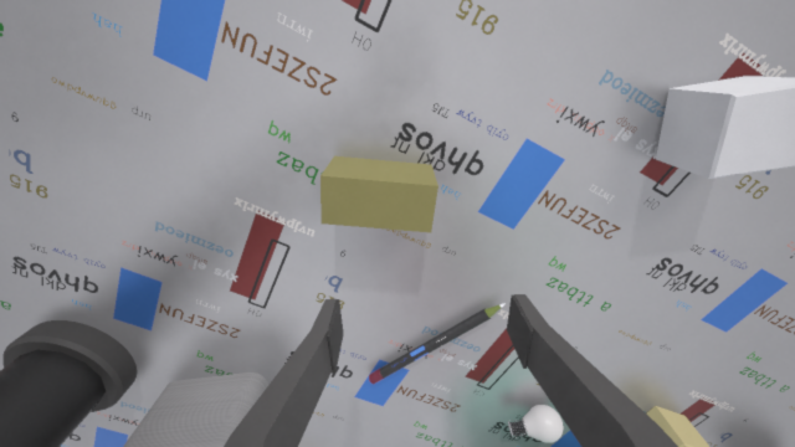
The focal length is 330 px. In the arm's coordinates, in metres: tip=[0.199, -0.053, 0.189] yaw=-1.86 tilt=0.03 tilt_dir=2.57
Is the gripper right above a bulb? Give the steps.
Bulb: pixel (539, 425)
Where the gripper would land: (415, 222)
Gap right in the image ≈ 0.107 m
Gap up in the image ≈ -0.189 m
Image right, in the arm's axes = (cos(yaw), sin(yaw)) = (cos(-1.86), sin(-1.86)) = (-0.285, -0.958)
Image up, in the arm's axes = (-sin(yaw), cos(yaw)) = (0.958, -0.285)
Move = gap right · image right + gap up · image up = 0.107 · (-0.285, -0.958) + (-0.189) · (0.958, -0.285) = (-0.212, -0.049) m
Target = tip + move = (0.199, -0.053) + (-0.212, -0.049) = (-0.013, -0.102) m
Length of the move = √((-0.212)² + (-0.049)²) = 0.218 m
Lined up (within 0.02 m)? 0.218 ≥ 0.02, so no
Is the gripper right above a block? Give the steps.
Block: pixel (378, 194)
Where the gripper would land: (415, 222)
Gap right in the image ≈ -0.020 m
Gap up in the image ≈ 0.037 m
Image right, in the arm's axes = (cos(yaw), sin(yaw)) = (cos(-1.86), sin(-1.86)) = (-0.285, -0.958)
Image up, in the arm's axes = (-sin(yaw), cos(yaw)) = (0.958, -0.285)
Move = gap right · image right + gap up · image up = -0.020 · (-0.285, -0.958) + 0.037 · (0.958, -0.285) = (0.041, 0.009) m
Target = tip + move = (0.199, -0.053) + (0.041, 0.009) = (0.240, -0.044) m
Length of the move = √(0.041² + 0.009²) = 0.042 m
Lined up (within 0.02 m)? 0.042 ≥ 0.02, so no
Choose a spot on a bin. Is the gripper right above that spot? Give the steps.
Bin: pixel (199, 411)
Where the gripper would land: (415, 222)
Gap right in the image ≈ -0.175 m
Gap up in the image ≈ -0.147 m
Image right, in the arm's axes = (cos(yaw), sin(yaw)) = (cos(-1.86), sin(-1.86)) = (-0.285, -0.958)
Image up, in the arm's axes = (-sin(yaw), cos(yaw)) = (0.958, -0.285)
Move = gap right · image right + gap up · image up = -0.175 · (-0.285, -0.958) + (-0.147) · (0.958, -0.285) = (-0.091, 0.210) m
Target = tip + move = (0.199, -0.053) + (-0.091, 0.210) = (0.108, 0.157) m
Length of the move = √((-0.091)² + 0.210²) = 0.229 m
Lined up (within 0.02 m)? 0.229 ≥ 0.02, so no
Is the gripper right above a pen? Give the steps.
Pen: pixel (434, 343)
Where the gripper would land: (415, 222)
Gap right in the image ≈ 0.015 m
Gap up in the image ≈ -0.105 m
Image right, in the arm's axes = (cos(yaw), sin(yaw)) = (cos(-1.86), sin(-1.86)) = (-0.285, -0.958)
Image up, in the arm's axes = (-sin(yaw), cos(yaw)) = (0.958, -0.285)
Move = gap right · image right + gap up · image up = 0.015 · (-0.285, -0.958) + (-0.105) · (0.958, -0.285) = (-0.105, 0.016) m
Target = tip + move = (0.199, -0.053) + (-0.105, 0.016) = (0.094, -0.037) m
Length of the move = √((-0.105)² + 0.016²) = 0.106 m
Lined up (within 0.02 m)? 0.106 ≥ 0.02, so no
